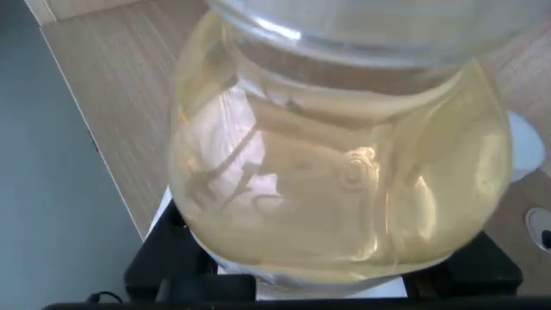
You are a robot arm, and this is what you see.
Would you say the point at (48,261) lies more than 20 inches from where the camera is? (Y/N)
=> Y
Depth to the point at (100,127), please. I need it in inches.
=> 12.5 inches
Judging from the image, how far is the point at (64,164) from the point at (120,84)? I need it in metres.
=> 0.878 metres
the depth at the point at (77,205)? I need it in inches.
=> 37.3 inches
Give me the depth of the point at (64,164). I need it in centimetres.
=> 101.0 centimetres
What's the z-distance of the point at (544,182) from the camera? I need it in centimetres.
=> 36.8 centimetres
